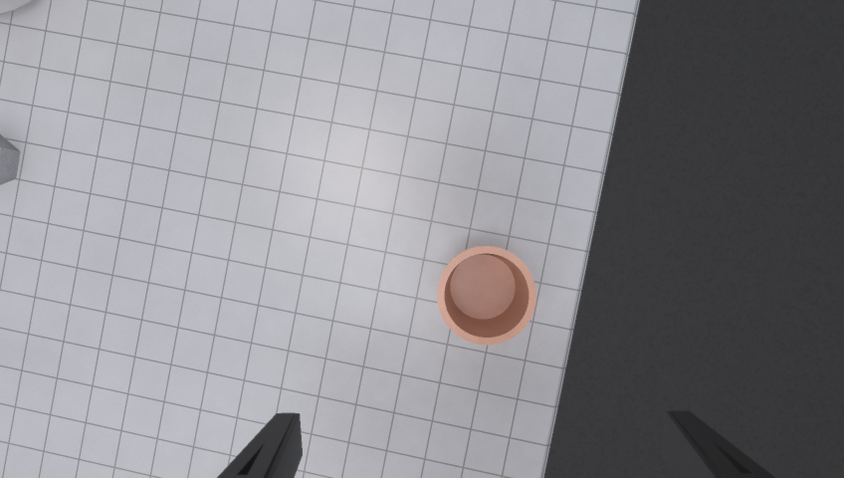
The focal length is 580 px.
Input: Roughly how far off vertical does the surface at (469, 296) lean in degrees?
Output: 90
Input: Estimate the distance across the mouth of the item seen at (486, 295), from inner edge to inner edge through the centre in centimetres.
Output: 2.8
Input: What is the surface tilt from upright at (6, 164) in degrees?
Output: 0
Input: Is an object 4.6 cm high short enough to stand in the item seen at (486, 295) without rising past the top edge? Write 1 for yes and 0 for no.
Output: 0
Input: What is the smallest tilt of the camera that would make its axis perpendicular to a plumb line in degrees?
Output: 86
